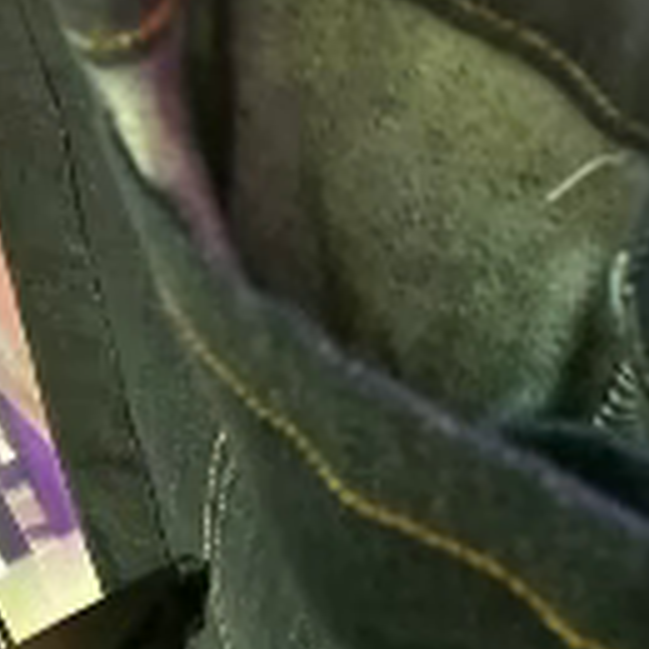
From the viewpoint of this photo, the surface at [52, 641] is 12.9 centimetres away.
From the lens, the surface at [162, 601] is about 14.5 centimetres away.
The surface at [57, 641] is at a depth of 12.9 centimetres.
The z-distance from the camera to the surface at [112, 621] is 13.8 centimetres.
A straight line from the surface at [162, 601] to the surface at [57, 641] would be 1.9 centimetres long.
